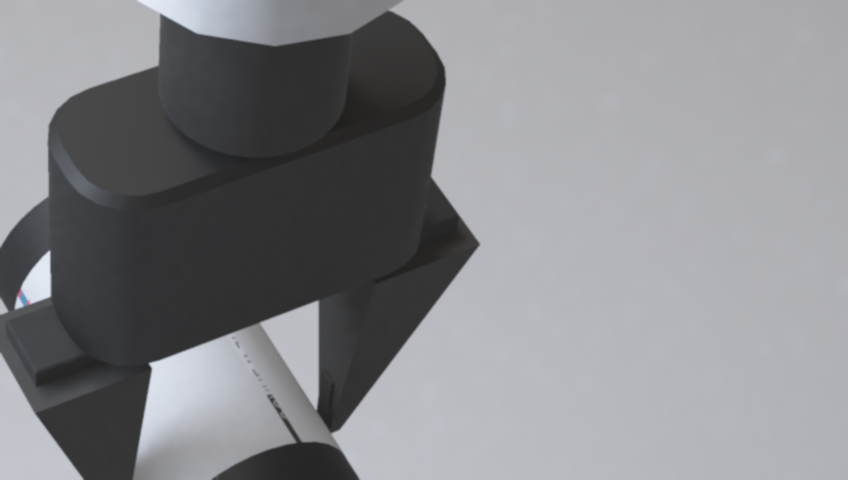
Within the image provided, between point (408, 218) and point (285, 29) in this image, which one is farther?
point (408, 218)

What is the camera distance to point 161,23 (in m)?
0.522

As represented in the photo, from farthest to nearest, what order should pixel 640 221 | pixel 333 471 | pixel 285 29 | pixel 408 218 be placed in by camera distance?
pixel 640 221
pixel 333 471
pixel 408 218
pixel 285 29

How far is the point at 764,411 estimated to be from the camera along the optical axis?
1.141 meters

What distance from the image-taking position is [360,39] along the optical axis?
561 millimetres

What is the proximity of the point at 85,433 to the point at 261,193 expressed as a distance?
8.7 cm

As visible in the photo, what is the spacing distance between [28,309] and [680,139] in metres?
0.819

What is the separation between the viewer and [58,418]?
1.883 feet

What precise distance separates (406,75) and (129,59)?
2.964 feet

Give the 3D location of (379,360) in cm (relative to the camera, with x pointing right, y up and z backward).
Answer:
(-1.2, -3.2, -64.2)

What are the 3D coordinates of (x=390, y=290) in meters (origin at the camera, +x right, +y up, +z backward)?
(-0.008, -0.013, -0.608)

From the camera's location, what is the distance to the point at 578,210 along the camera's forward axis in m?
1.297

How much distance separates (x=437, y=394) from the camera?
1.150 metres

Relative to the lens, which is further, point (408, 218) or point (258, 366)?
point (258, 366)

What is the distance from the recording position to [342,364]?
0.640 meters

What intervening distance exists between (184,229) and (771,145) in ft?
2.825

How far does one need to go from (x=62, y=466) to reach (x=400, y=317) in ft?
1.657

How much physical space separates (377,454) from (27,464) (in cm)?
15.7

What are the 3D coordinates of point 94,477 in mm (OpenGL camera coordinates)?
(-83, -59, -613)

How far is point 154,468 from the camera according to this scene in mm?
633

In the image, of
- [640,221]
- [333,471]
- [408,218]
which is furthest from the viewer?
[640,221]

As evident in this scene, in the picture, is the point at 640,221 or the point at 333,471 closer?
the point at 333,471

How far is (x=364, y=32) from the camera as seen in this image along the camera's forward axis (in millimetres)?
563
